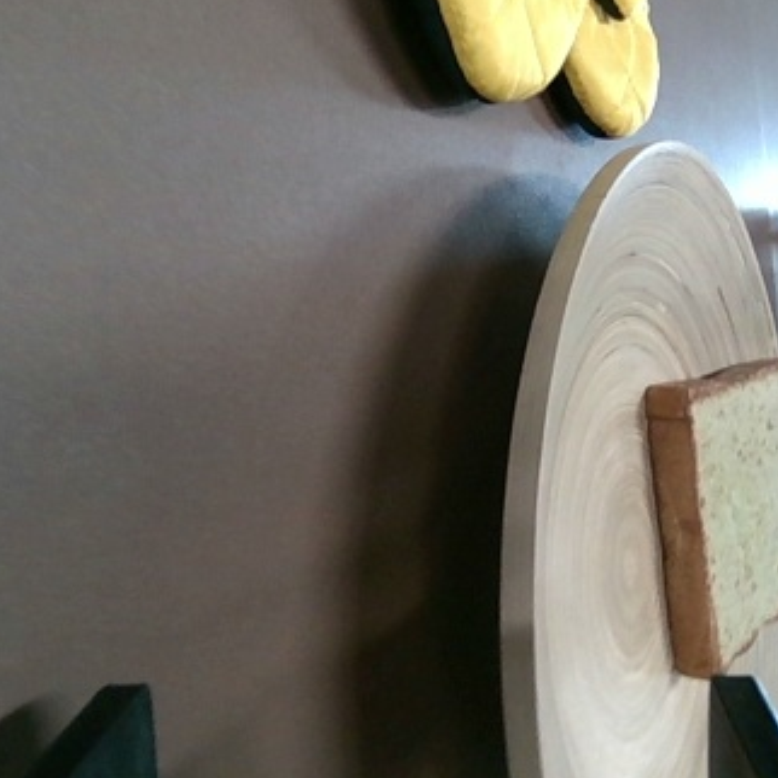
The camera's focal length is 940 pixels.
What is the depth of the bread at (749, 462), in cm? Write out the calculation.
True size ≈ 11.5 cm
Opposite edges: (738, 367), (768, 621)
Size in the image = √((768 − 738)² + (621 − 367)²) = 256 px
Distance from the camera = focal length × true size ÷ size in the image = 940 × 11.5 ÷ 256 = 42.2 cm
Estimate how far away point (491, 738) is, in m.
0.264
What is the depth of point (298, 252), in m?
0.207
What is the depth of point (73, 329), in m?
0.154
